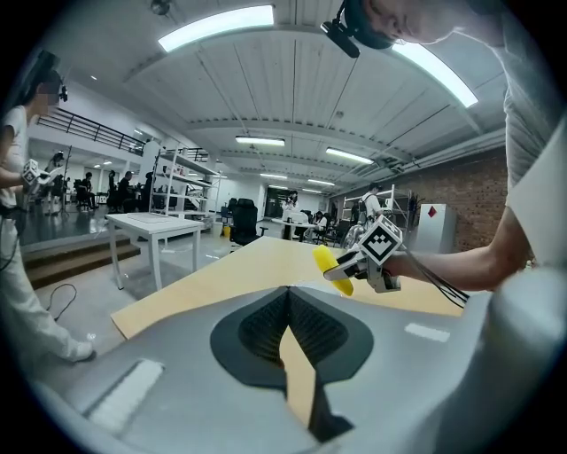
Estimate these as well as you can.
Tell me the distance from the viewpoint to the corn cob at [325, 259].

33 centimetres

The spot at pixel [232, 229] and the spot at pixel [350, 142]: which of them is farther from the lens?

The spot at pixel [350, 142]

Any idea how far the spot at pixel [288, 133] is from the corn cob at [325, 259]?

335 centimetres

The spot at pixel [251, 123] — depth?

241 centimetres

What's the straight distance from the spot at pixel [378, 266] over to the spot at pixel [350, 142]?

307 centimetres

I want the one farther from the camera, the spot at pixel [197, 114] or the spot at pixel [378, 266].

The spot at pixel [197, 114]

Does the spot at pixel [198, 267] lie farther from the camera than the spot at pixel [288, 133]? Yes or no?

No

